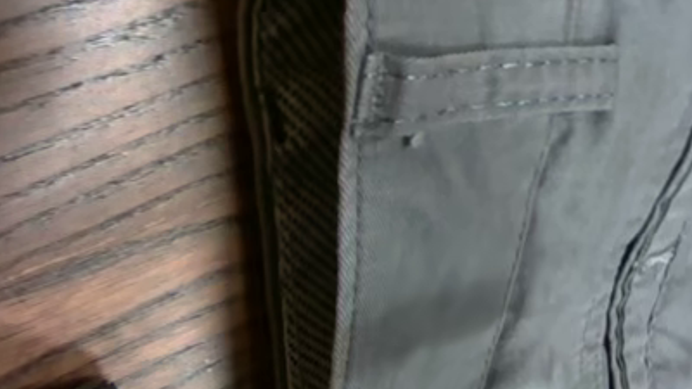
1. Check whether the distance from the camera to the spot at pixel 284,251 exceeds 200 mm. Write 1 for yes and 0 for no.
0
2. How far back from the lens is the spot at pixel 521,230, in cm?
9.8 cm.
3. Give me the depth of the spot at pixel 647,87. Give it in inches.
4.0 in.
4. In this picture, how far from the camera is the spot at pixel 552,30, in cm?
8.2 cm.
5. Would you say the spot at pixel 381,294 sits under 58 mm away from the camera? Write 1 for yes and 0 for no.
0
